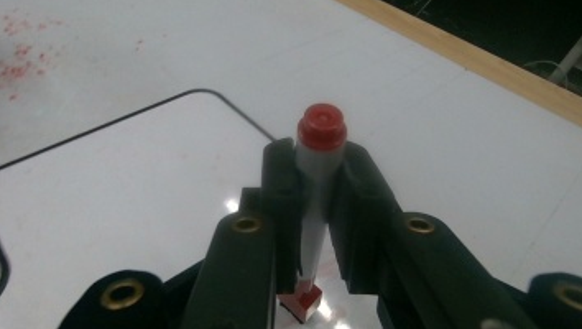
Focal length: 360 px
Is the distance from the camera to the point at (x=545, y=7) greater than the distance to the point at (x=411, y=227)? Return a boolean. True
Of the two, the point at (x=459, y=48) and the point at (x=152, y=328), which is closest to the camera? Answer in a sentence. Looking at the point at (x=459, y=48) and the point at (x=152, y=328), what sits nearer the lens is the point at (x=152, y=328).
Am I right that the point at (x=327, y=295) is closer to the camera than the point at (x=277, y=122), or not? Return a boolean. True
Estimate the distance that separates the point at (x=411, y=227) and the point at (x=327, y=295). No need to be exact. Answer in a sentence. The distance of the point at (x=411, y=227) from the point at (x=327, y=295) is about 113 mm.
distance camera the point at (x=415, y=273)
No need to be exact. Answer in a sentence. The estimated depth of the point at (x=415, y=273) from the camera is 62 mm.
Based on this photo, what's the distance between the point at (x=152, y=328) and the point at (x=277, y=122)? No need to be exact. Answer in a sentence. The point at (x=277, y=122) lies at a distance from the point at (x=152, y=328) of about 214 mm.
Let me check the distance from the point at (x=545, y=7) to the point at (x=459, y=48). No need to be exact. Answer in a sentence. The actual distance between the point at (x=545, y=7) and the point at (x=459, y=48) is close to 1348 mm.
